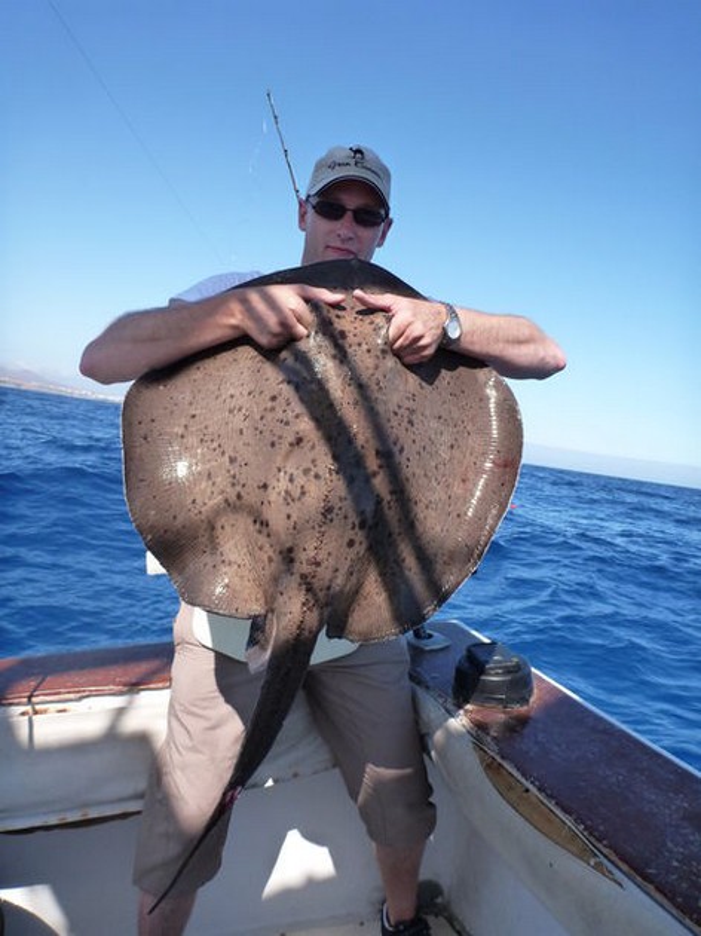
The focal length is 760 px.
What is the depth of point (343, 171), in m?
1.502
